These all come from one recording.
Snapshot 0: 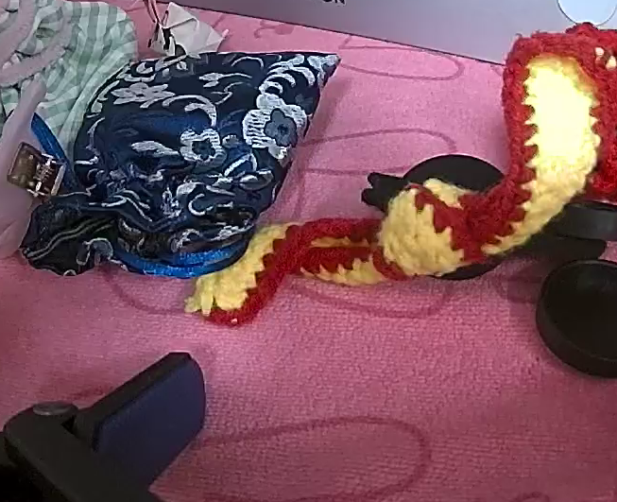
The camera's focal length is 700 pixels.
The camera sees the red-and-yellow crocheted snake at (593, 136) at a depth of 14.1 centimetres.
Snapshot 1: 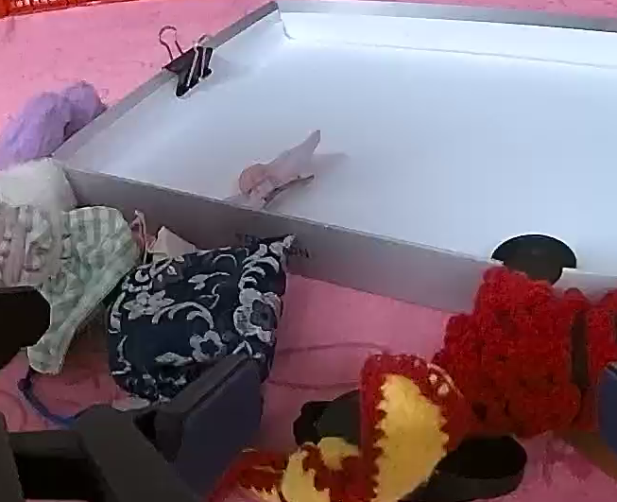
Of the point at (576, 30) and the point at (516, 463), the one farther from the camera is the point at (576, 30).
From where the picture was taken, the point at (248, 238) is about 29.3 centimetres away.
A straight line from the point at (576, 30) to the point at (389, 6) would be 12.7 centimetres long.
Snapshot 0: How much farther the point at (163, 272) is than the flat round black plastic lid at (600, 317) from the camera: 2.4 centimetres.
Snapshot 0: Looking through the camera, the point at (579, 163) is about 14.0 centimetres away.
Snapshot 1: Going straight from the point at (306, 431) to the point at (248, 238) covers 10.0 centimetres.
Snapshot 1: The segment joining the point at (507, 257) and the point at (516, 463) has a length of 9.1 centimetres.
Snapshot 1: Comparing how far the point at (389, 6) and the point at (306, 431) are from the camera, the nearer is the point at (306, 431).
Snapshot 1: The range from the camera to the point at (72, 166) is 35.8 centimetres.
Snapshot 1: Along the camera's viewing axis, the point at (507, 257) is 26.3 centimetres out.
